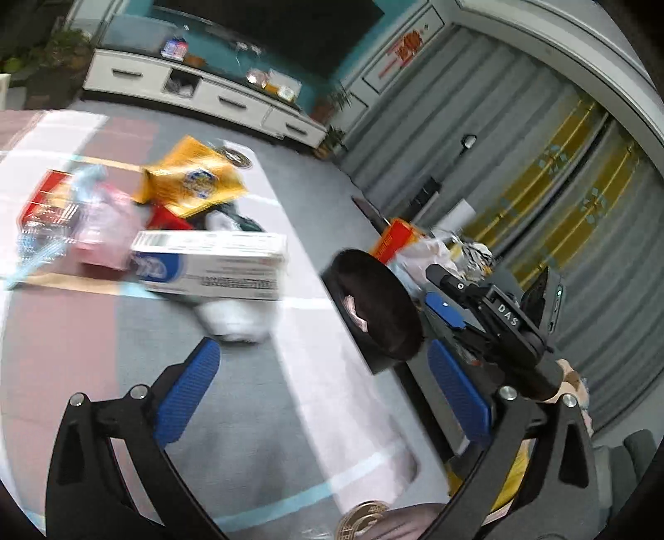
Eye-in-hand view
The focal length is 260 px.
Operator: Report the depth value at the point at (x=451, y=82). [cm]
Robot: 174.4 cm
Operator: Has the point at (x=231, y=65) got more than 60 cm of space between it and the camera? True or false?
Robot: true
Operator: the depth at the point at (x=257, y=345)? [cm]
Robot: 23.6 cm
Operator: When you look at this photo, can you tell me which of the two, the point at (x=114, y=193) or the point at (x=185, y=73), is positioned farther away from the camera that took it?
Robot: the point at (x=185, y=73)
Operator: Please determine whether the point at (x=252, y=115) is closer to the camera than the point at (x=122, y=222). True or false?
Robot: false
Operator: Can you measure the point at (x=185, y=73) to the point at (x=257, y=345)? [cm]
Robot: 183.5 cm
